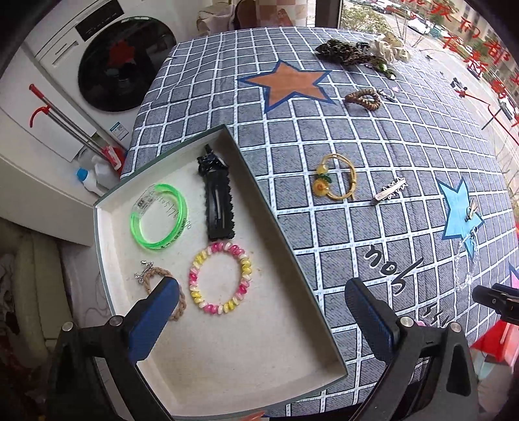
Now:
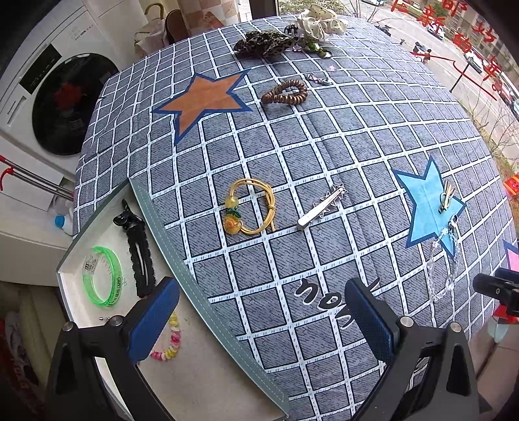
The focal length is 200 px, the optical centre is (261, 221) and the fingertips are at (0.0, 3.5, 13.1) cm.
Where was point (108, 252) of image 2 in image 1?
[176, 192]
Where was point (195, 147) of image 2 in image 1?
[286, 119]
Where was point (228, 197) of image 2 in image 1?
[320, 165]
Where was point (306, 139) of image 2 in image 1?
[378, 138]
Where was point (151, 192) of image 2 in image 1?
[238, 145]
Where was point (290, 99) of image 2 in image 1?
[369, 105]
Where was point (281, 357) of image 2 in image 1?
[343, 317]
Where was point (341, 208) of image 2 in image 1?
[401, 196]
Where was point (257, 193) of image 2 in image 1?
[341, 169]
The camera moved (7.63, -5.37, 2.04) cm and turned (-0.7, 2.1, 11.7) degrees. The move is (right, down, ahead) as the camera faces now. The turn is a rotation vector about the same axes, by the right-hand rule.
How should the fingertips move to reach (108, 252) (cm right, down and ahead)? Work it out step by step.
Match in image 1: (176, 192)
Lens distortion: too large to triangulate
Depth by eye ≈ 18.8 cm
Right of the camera ≈ -18.5 cm
Down from the camera ≈ 3.8 cm
Offset = (right, down, depth) − fingertips = (-18.5, 3.8, 18.8) − (0.0, 3.5, 13.1) = (-18.5, 0.3, 5.7) cm
If I closed now, would that point be between the fingertips? no
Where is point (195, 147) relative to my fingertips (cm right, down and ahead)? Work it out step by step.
Match in image 1: (286, 119)
Lens distortion: too large to triangulate
Depth by eye ≈ 22.3 cm
Right of the camera ≈ -8.1 cm
Down from the camera ≈ -9.0 cm
Offset = (right, down, depth) − fingertips = (-8.1, -9.0, 22.3) − (0.0, 3.5, 13.1) = (-8.1, -12.5, 9.2) cm
If I closed now, would that point be between the fingertips? no
